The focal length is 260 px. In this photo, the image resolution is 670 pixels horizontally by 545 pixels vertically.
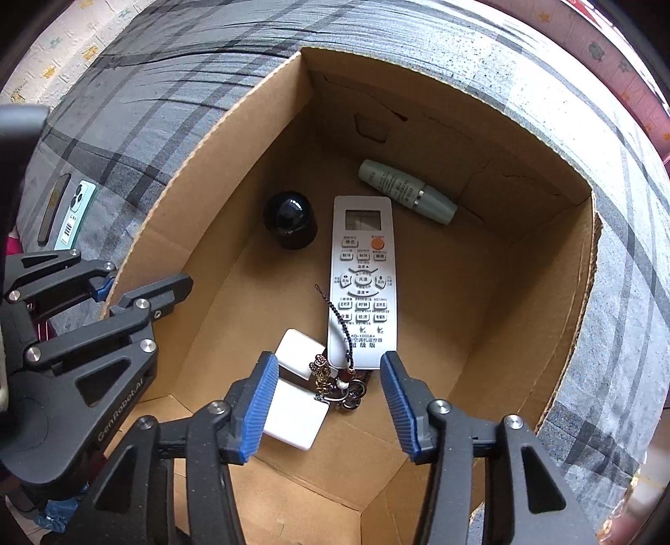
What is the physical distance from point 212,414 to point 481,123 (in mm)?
197

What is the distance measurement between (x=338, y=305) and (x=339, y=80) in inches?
6.43

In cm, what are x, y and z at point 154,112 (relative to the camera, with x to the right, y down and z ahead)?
(-27.4, -27.8, 25.8)

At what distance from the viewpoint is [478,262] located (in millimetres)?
196

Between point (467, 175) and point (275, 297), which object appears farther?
point (275, 297)

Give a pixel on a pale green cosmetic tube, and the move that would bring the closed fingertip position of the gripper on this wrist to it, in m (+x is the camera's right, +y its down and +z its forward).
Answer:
(406, 191), offset (0.060, -0.116, 0.060)

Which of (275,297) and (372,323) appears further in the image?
(275,297)

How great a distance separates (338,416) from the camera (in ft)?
0.619

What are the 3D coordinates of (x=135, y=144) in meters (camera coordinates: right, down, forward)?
(-0.286, -0.216, 0.250)

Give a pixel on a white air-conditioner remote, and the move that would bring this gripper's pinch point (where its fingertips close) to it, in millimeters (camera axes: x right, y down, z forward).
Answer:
(363, 281), offset (22, -43, 51)

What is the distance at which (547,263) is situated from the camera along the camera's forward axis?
0.127 metres

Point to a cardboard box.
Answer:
(557, 336)

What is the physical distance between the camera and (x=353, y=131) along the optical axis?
0.603ft

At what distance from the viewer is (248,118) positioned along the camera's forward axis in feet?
0.406

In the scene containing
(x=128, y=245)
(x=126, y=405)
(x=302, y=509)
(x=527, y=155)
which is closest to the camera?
(x=126, y=405)

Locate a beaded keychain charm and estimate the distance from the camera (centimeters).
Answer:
[335, 380], 17.2 centimeters

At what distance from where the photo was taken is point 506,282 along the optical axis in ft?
0.595

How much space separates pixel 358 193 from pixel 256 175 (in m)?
0.089

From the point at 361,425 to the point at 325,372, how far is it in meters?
0.063

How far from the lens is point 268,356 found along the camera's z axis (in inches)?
4.28

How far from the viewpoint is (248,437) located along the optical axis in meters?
0.069
